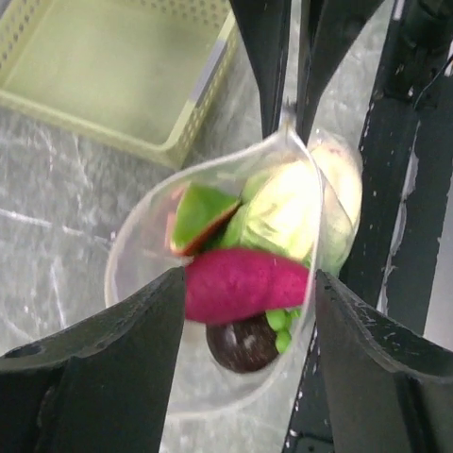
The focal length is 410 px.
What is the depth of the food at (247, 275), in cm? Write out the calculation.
Physical span: about 4.7 cm
Opposite edges: (247, 249), (247, 317)
Span in pixels = 317 - 249 = 68 px
Depth = focal length * physical span / span in pixels = 410 * 4.7 / 68 = 28.3 cm
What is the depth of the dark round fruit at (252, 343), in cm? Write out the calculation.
Physical span: about 5.1 cm
Opposite edges: (211, 353), (276, 338)
Span in pixels = sqrt((276 - 211)^2 + (353 - 338)^2) = 67 px
Depth = focal length * physical span / span in pixels = 410 * 5.1 / 67 = 31.2 cm
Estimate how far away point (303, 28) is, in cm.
13.9
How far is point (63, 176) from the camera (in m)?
0.502
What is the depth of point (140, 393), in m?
0.097
